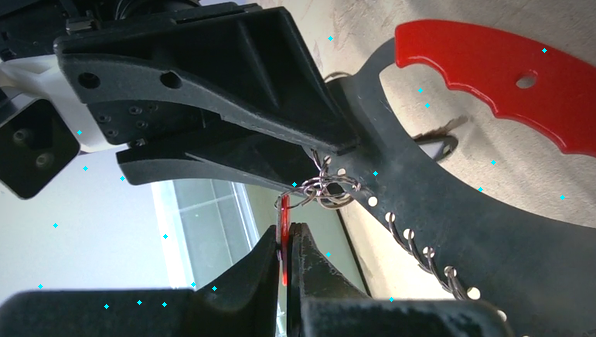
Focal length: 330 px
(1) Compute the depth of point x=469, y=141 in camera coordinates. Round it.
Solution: Its depth is about 7 inches.
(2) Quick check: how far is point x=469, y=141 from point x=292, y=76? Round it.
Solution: About 4 inches.
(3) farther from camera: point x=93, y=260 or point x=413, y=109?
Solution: That's point x=93, y=260.
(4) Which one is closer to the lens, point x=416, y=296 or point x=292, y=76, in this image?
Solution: Looks like point x=292, y=76.
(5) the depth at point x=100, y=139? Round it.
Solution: It's 7 inches away.
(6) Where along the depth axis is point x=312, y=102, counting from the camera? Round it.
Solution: Close to 6 inches.
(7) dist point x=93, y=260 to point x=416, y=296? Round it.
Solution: Around 24 inches, point to point.
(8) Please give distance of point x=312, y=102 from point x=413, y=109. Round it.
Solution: It's about 4 inches.
